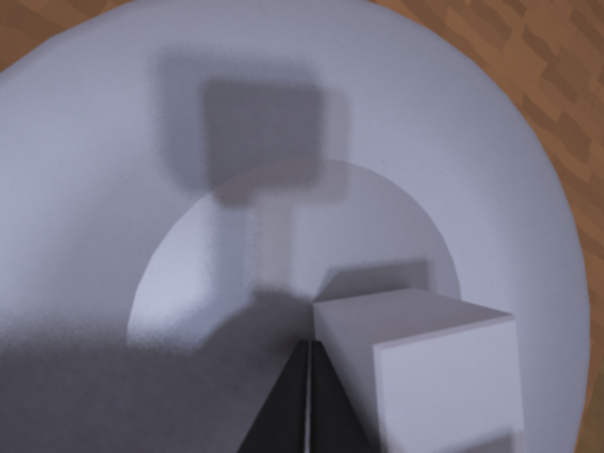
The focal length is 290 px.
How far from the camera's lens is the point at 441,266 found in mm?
130

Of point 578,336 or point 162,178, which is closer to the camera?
point 162,178

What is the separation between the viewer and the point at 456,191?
0.418 ft

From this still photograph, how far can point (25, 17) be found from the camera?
0.297ft

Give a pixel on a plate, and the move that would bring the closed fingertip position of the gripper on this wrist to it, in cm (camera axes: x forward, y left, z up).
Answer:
(259, 216), offset (0.1, 1.9, 4.9)

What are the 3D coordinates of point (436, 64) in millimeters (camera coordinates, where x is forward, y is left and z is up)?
(110, -52, 62)

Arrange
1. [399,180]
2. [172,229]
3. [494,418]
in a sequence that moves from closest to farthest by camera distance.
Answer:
1. [494,418]
2. [172,229]
3. [399,180]

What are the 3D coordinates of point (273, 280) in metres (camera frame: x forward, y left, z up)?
(0.107, 0.011, -0.020)

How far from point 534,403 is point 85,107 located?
0.202 m

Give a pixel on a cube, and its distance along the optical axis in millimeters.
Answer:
[427, 371], 71 millimeters

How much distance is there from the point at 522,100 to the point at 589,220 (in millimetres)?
82

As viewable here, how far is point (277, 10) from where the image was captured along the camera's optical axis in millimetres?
92

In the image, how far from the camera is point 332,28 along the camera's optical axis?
99 mm

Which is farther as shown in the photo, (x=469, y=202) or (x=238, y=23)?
(x=469, y=202)

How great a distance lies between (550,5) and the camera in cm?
16.2

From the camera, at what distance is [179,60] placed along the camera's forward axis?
0.086 metres

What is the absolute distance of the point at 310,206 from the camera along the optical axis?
4.42 inches

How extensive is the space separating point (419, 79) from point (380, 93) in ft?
0.053

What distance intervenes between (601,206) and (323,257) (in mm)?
181
